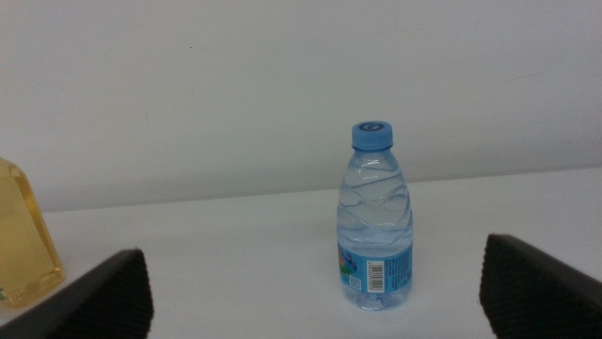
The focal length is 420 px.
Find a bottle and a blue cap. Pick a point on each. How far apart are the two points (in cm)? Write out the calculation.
Bottle: at (374, 224), depth ≈ 33.1 cm
Blue cap: at (371, 132), depth ≈ 31.2 cm
Difference in the image plane ≈ 7.0 cm
Depth difference = 33.1 - 31.2 = 1.9 cm
Distance = sqrt(difference in the image plane^2 + depth difference^2) = sqrt(7.0^2 + 1.9^2) = 7.3 cm
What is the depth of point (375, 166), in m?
0.320
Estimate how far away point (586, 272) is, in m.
0.395
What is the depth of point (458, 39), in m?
0.567
